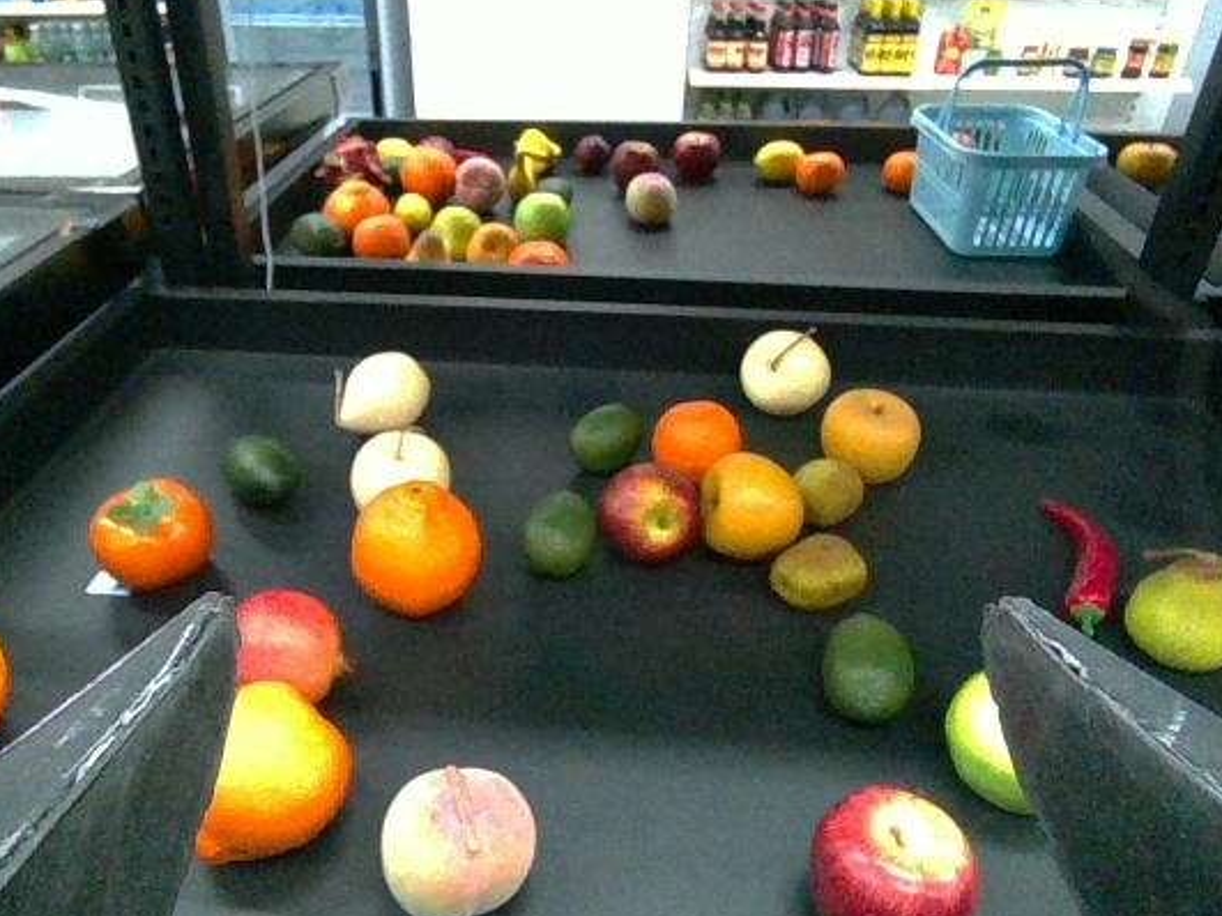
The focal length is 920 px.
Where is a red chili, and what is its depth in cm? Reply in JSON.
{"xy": [1082, 555], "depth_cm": 71.4}
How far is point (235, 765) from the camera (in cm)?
49.1
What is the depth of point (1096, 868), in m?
0.08
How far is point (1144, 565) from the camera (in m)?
0.73
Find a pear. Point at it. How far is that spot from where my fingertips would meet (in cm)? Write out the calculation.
Where the fingertips would meet: at (601, 631), depth: about 10.0 cm
Pear: at (1188, 608), depth: about 62.3 cm
Forward = object depth - fingertip depth = 62.3 - 10.0 = 52.3 cm
Right of the fingertips: about 44.4 cm
Down from the fingertips: about 10.3 cm
Distance = sqrt(forward^2 + right^2 + down^2) = sqrt(52.3^2 + 44.4^2 + 10.3^2) = 69.4 cm
